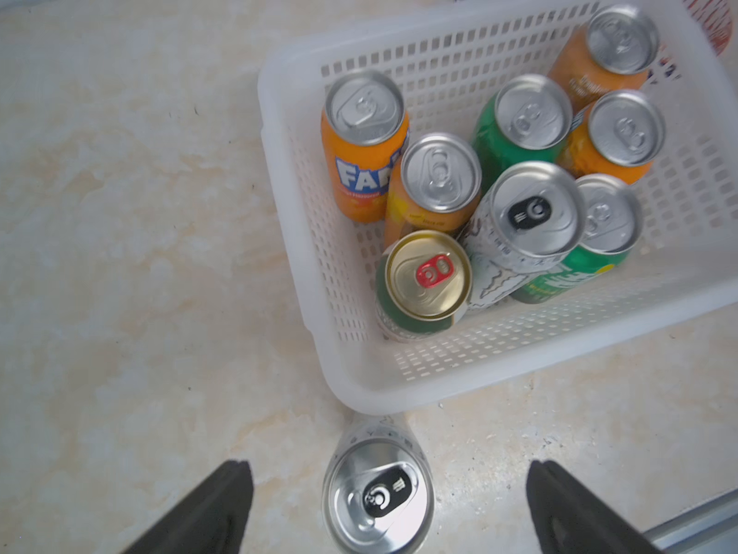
| point (508,40) camera range | 276 mm |
| measured depth of point (624,87) | 224 mm |
| camera depth of point (332,426) | 280 mm |
